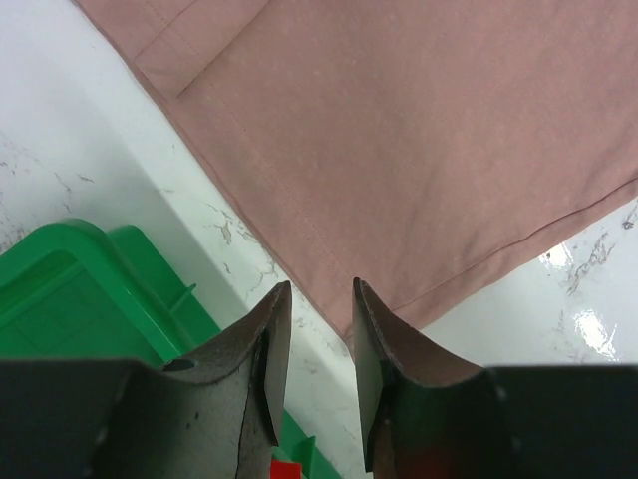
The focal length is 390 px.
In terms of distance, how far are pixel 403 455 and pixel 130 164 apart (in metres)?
0.207

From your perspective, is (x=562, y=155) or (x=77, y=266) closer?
(x=562, y=155)

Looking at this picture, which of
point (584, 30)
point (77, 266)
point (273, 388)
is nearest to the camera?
point (273, 388)

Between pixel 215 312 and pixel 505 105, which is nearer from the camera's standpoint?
pixel 505 105

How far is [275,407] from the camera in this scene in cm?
9.4

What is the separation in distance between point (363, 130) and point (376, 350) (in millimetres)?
146

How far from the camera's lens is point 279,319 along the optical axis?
0.105 m

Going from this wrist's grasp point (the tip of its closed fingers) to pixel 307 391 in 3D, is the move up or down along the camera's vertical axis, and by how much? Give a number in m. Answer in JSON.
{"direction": "down", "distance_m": 0.079}

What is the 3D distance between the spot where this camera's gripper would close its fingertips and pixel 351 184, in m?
0.082

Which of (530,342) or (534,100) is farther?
(530,342)

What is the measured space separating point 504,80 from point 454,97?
0.026m

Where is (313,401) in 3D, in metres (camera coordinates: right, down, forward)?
(-0.007, 0.105, 0.254)

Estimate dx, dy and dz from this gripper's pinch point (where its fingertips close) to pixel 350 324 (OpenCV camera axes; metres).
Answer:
(0.017, 0.032, 0.087)

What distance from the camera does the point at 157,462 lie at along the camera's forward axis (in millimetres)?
38

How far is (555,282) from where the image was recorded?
8.88 inches

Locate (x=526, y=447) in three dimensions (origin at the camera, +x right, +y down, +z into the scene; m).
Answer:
(0.015, 0.016, 0.029)

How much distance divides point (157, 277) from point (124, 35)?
125 mm

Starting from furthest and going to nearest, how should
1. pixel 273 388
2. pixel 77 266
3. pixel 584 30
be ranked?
pixel 77 266, pixel 584 30, pixel 273 388

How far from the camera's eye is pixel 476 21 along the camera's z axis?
187 millimetres

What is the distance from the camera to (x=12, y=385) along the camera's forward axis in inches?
1.28

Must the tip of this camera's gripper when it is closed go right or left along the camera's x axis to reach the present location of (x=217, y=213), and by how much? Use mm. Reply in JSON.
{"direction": "left", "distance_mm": 58}

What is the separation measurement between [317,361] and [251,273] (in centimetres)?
7.0

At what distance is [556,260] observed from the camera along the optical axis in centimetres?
22.2

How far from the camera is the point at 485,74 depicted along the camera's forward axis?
19.4cm

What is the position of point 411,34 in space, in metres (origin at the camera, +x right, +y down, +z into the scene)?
(0.042, -0.101, 0.190)

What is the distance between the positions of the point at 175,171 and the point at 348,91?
0.335 ft

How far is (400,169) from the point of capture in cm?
20.9
